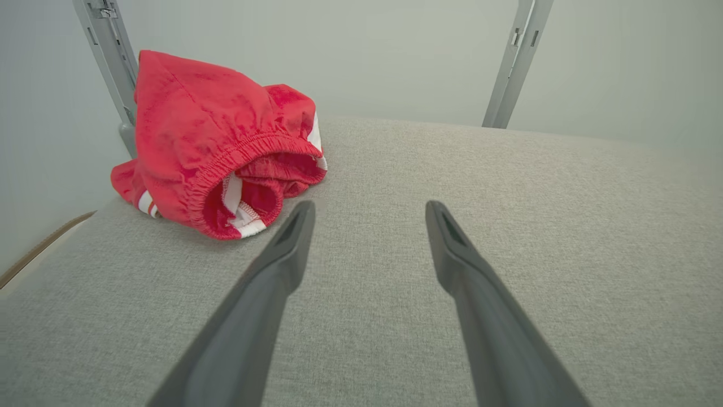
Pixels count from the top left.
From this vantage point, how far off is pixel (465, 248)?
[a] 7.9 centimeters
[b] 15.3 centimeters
[a]
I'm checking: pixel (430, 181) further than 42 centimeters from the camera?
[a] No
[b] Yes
[a]
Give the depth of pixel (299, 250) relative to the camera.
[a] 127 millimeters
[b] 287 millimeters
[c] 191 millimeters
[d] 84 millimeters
[d]
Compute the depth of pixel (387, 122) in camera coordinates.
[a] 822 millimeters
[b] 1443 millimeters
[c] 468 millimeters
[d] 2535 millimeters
[c]
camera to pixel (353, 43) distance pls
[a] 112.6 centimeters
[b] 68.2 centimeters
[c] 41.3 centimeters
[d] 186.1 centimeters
[b]
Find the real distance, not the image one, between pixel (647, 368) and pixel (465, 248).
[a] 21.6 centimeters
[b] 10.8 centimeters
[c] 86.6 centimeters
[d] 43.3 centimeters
[a]
